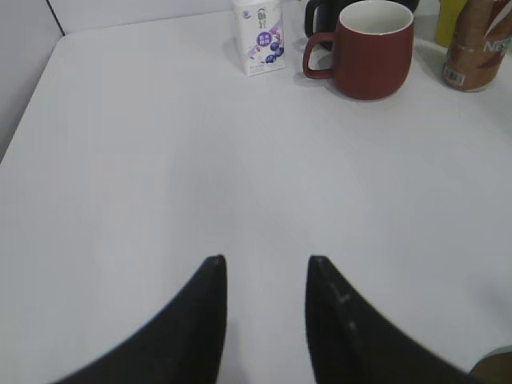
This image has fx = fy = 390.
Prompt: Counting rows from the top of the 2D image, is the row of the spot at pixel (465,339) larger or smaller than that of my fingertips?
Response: larger

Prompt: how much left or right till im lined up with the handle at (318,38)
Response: 6.4 cm right

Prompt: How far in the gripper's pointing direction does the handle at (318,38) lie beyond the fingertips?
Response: 36.7 cm

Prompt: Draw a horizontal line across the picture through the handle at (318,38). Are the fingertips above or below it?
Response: below

